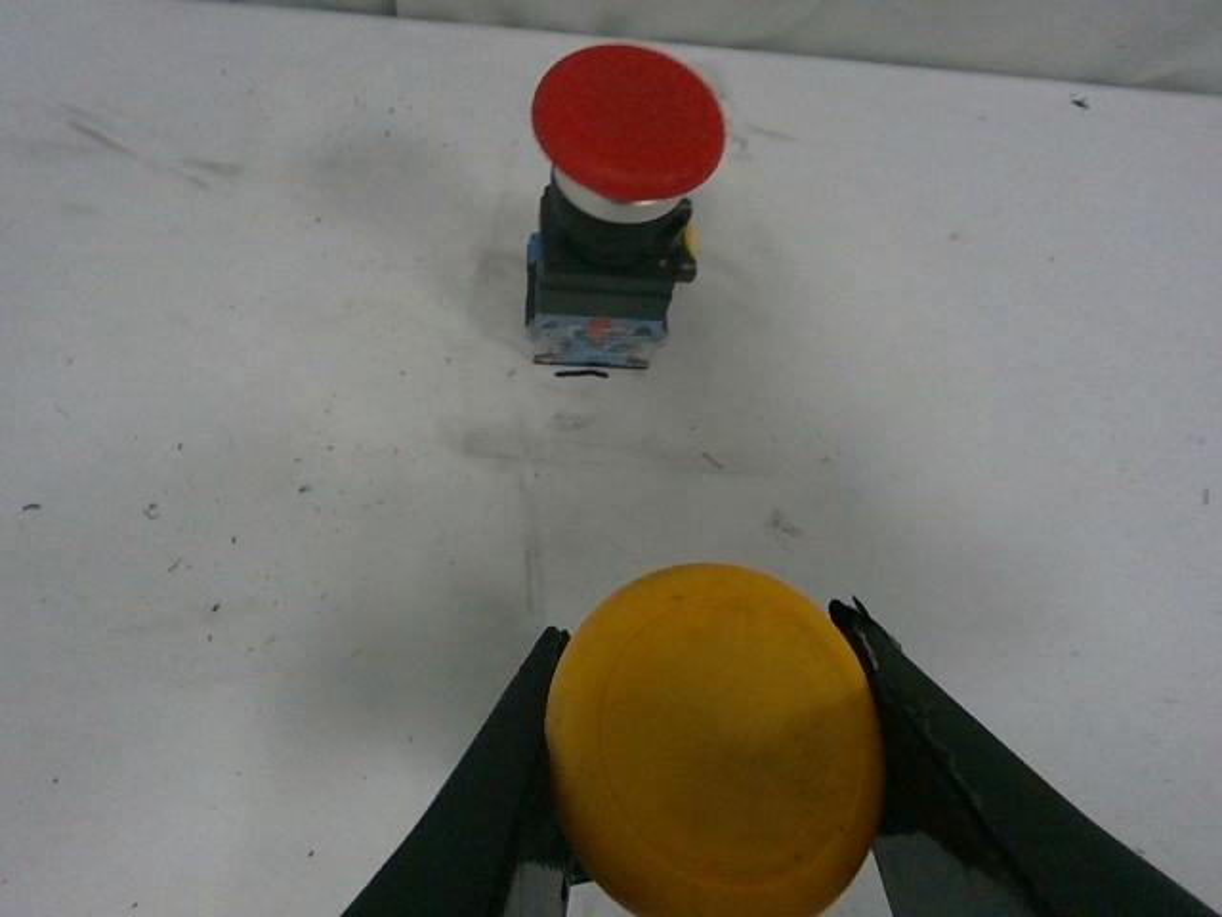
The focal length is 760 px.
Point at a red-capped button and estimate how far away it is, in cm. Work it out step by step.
Pixel: (631, 125)
Edge pixels: (533, 123), (722, 123)
Size in the image = 722 − 533 = 189 px
Real size ≈ 3.7 cm
Distance from the camera = focal length × real size / size in the image = 760 × 3.7 / 189 = 14.9 cm
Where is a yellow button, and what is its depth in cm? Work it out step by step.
Pixel: (715, 744)
Edge pixels: (548, 741), (879, 741)
Size in the image = 879 − 548 = 331 px
Real size ≈ 3.5 cm
Distance from the camera = focal length × real size / size in the image = 760 × 3.5 / 331 = 8.0 cm
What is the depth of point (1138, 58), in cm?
27.5
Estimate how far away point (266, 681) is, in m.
0.170
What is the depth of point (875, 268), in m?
0.239
